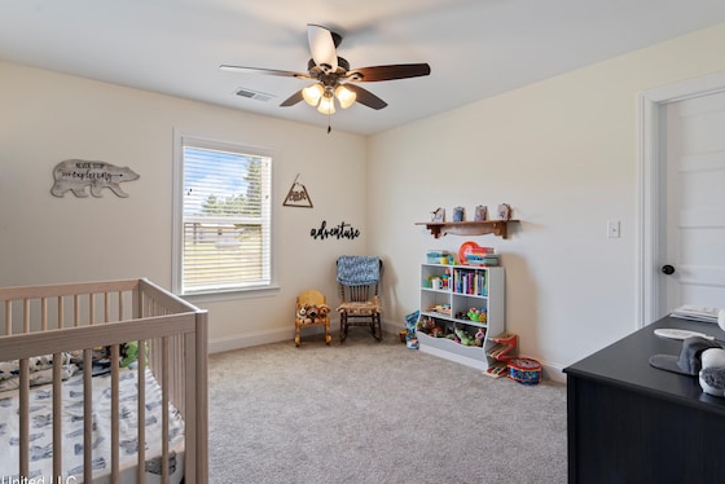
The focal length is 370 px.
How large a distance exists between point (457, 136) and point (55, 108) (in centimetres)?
327

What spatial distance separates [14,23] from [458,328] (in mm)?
3761

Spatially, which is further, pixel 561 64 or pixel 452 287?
pixel 452 287

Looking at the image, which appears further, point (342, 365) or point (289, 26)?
point (342, 365)

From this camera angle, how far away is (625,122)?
7.90 ft

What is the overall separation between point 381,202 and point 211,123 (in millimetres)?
1958

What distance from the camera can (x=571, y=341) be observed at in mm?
2749

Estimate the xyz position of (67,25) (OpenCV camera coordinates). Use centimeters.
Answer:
(-170, -125, 220)

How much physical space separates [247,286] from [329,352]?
3.41 ft

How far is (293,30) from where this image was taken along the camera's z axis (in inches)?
85.5

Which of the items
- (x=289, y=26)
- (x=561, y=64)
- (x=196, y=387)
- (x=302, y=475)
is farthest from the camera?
(x=561, y=64)

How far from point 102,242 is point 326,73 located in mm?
2291

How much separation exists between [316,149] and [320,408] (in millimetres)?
2719

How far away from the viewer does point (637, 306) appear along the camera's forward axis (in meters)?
2.38

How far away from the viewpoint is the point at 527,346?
303 centimetres

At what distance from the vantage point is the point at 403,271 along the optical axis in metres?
4.13

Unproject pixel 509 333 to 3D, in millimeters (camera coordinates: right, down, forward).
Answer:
(1254, 773, 3147)

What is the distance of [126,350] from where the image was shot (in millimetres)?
2079

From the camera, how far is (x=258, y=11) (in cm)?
199

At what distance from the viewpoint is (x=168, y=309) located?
1700 millimetres

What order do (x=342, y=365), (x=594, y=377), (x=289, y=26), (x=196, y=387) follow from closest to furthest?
(x=594, y=377) → (x=196, y=387) → (x=289, y=26) → (x=342, y=365)

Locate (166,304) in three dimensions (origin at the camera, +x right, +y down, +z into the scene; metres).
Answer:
(-0.88, 0.28, 1.73)

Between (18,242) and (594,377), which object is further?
(18,242)
